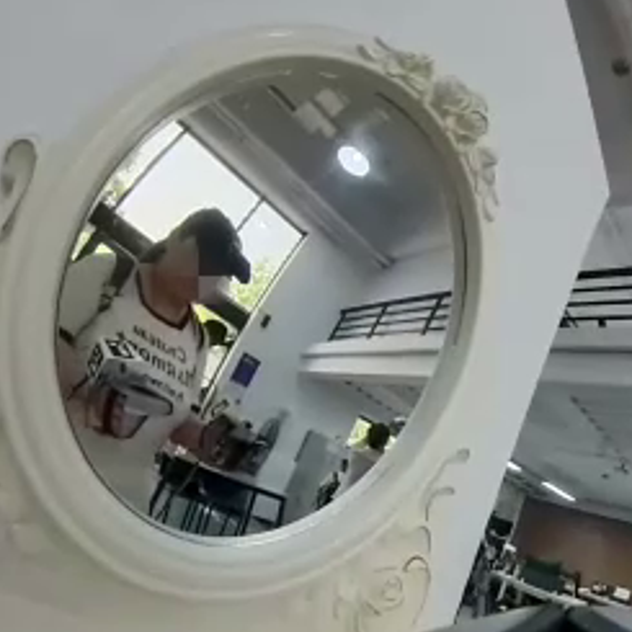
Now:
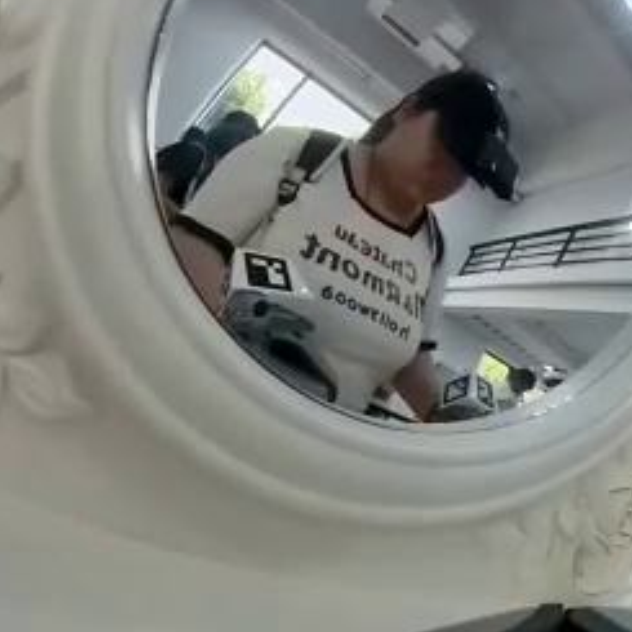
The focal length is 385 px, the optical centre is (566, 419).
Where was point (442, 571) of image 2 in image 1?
[258, 629]
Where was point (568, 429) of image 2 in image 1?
[331, 534]
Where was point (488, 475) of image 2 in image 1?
[276, 568]
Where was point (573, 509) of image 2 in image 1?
[349, 583]
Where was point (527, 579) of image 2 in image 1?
out of view
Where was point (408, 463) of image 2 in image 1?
[225, 565]
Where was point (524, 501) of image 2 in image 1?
[306, 582]
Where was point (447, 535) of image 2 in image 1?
[258, 606]
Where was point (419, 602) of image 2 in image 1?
out of view
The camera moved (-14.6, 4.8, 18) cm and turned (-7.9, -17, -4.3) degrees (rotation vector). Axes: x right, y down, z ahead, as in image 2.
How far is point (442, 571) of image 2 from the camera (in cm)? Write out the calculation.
Match in image 1: (258, 629)
Lens distortion: too large to triangulate
Depth by eye ≈ 24.5 cm
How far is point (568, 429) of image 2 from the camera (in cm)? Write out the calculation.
Match in image 1: (331, 534)
Lens distortion: too large to triangulate
Depth by eye ≈ 28.1 cm
